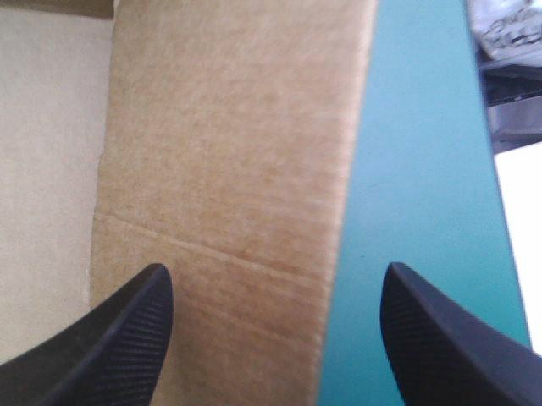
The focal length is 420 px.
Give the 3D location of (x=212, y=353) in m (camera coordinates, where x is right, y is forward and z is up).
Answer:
(-0.017, 0.121, -0.049)

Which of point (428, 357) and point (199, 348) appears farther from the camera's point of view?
point (199, 348)

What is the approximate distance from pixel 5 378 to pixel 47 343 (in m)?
0.013

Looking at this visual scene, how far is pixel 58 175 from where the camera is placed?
200mm

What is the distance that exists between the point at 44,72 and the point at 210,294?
0.469 feet

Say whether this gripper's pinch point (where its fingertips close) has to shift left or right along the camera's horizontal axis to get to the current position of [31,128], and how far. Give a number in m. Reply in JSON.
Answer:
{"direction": "left", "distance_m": 0.113}

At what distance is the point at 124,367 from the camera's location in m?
0.088

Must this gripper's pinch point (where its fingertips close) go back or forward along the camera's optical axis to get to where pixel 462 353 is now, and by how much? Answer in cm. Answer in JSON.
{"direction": "back", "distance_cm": 4.7}

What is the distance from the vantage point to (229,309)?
0.116 metres

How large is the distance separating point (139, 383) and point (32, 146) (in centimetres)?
14.6

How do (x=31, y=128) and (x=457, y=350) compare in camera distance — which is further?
(x=31, y=128)

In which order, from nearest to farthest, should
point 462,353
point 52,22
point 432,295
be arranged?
point 462,353
point 432,295
point 52,22

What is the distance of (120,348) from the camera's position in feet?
0.280

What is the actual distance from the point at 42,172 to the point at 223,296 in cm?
13.0

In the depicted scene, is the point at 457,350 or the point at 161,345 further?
the point at 161,345

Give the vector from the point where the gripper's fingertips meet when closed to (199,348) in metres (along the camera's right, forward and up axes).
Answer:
(-0.022, 0.002, -0.017)

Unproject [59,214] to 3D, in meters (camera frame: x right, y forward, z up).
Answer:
(-0.101, 0.202, -0.015)

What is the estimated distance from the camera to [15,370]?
69 mm

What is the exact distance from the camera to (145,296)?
99mm

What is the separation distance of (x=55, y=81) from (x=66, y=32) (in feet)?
0.076

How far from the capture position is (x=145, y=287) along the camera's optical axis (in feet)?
0.335

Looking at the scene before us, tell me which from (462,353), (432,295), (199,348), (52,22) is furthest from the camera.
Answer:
(52,22)

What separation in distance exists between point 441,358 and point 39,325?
7.53 inches

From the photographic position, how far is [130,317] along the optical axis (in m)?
0.091

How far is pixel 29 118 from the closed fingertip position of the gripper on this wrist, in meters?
0.150

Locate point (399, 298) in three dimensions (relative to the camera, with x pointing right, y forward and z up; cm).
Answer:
(3.3, 10.6, -2.9)

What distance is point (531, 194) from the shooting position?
0.215 meters
